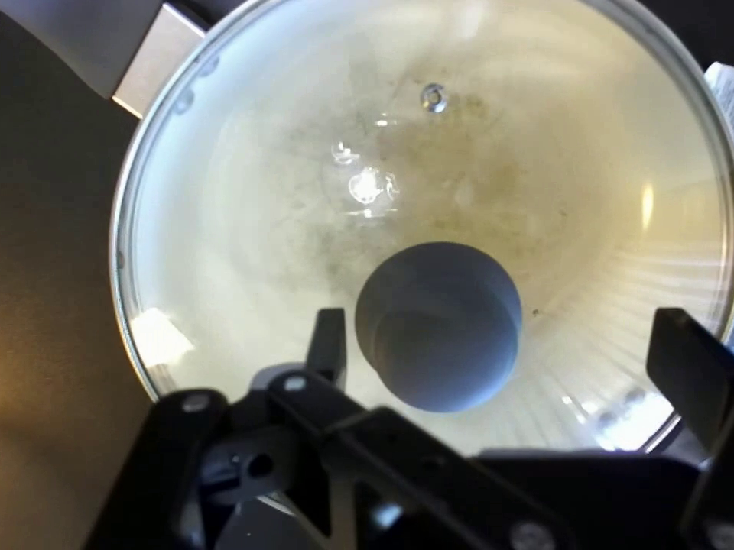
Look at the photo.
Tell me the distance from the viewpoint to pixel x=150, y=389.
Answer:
0.281 m
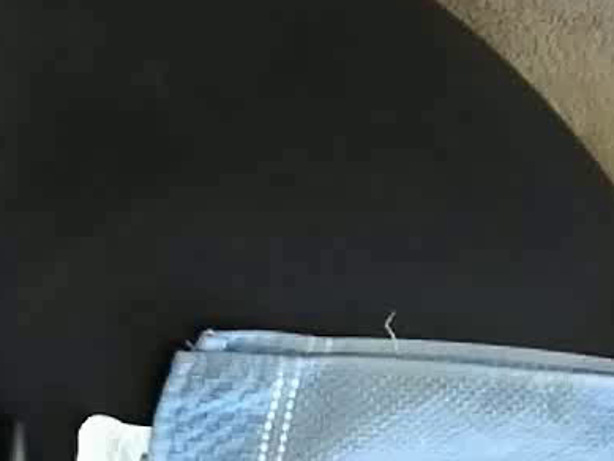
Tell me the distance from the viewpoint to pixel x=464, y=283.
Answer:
0.573 m
